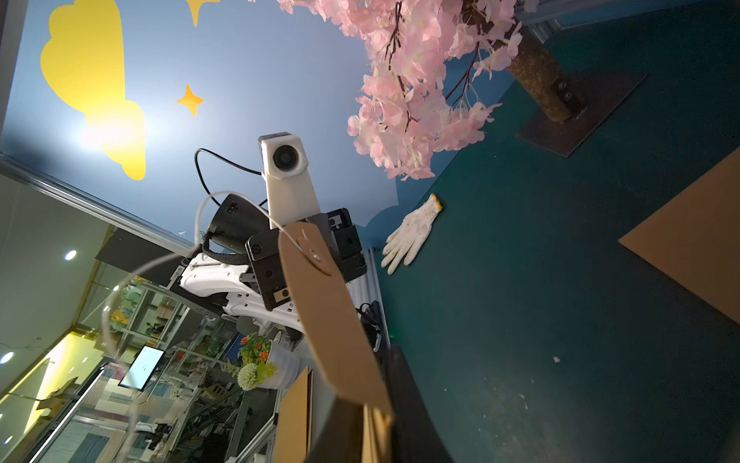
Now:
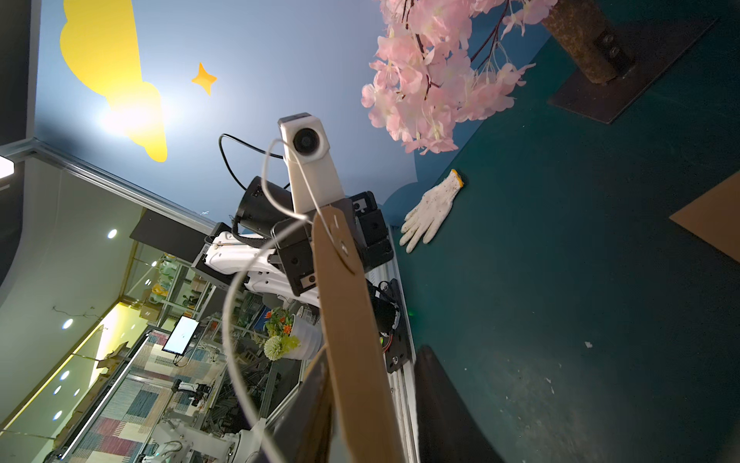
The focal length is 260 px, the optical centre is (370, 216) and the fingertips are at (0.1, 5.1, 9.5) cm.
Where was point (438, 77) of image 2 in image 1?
[416, 113]
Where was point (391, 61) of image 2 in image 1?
[375, 96]
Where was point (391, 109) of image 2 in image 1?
[374, 139]
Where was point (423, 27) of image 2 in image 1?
[404, 69]
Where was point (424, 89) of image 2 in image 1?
[405, 122]
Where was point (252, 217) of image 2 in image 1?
[225, 233]
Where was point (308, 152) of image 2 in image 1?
[287, 168]
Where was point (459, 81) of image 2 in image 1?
[436, 117]
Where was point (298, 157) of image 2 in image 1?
[276, 172]
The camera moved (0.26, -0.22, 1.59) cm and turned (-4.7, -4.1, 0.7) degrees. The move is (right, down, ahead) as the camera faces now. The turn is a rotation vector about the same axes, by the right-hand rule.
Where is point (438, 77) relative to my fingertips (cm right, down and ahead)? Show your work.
In image 1: (416, 113)
Lens distortion: small
With the camera's turn undone = (416, 113) rotated by (4.7, 4.1, -0.7) degrees = (436, 85)
Parallax in y = 85 - 77 = 8 px, too small to triangulate
Depth by eye ≈ 25.1 cm
Right of the camera ≈ 6.5 cm
Down from the camera ≈ -12.4 cm
Offset = (right, down, depth) - fingertips = (6.5, -12.4, 25.1) - (0.1, 5.1, 9.5) = (6.4, -17.5, 15.6) cm
Between the fingers? no
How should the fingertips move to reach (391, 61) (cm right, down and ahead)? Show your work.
In image 1: (375, 96)
Lens distortion: small
With the camera's turn undone = (375, 96) rotated by (4.7, 4.1, -0.7) degrees = (393, 68)
Parallax in y = 68 - 61 = 7 px, too small to triangulate
Depth by eye ≈ 25.8 cm
Right of the camera ≈ 2.0 cm
Down from the camera ≈ -14.3 cm
Offset = (right, down, depth) - fingertips = (2.0, -14.3, 25.8) - (0.1, 5.1, 9.5) = (1.9, -19.4, 16.3) cm
Between the fingers? no
